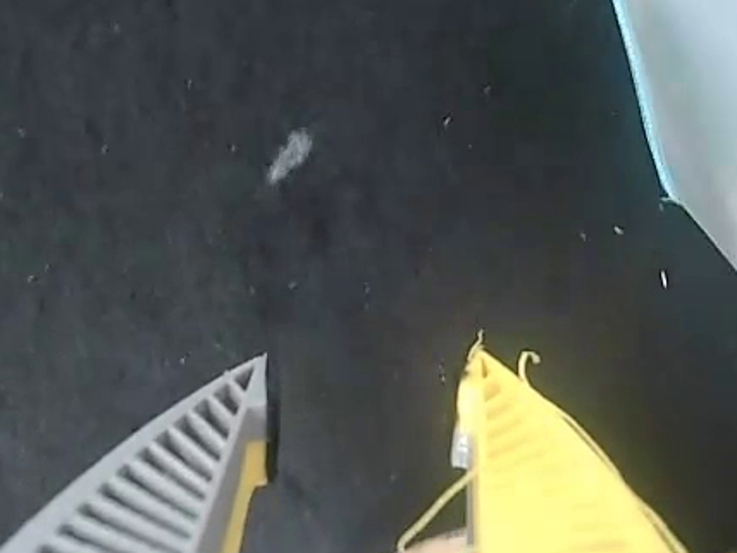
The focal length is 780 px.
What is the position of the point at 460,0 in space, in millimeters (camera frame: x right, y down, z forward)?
(25, -75, 214)

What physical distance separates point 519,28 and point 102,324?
0.485ft

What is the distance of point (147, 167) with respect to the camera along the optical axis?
0.225 m

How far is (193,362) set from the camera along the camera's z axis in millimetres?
235

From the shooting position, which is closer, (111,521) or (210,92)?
(111,521)

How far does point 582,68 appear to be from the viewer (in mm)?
215

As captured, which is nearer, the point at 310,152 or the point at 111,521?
the point at 111,521

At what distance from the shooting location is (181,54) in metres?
0.219

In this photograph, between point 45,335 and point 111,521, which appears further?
point 45,335

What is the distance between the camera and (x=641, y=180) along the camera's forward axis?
22.0 centimetres

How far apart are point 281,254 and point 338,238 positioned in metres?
0.017

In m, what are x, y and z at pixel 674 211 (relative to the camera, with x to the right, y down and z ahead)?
(0.086, -0.018, 0.221)

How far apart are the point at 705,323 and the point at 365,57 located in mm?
122

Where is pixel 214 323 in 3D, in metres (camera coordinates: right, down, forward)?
(-0.046, 0.014, 0.233)

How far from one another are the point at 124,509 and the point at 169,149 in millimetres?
147

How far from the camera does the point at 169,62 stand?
22.0 cm

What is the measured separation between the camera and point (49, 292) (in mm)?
233

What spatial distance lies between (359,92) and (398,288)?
0.188 feet

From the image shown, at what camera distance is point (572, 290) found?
228mm

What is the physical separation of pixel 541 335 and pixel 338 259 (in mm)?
64

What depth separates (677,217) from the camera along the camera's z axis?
0.725 ft
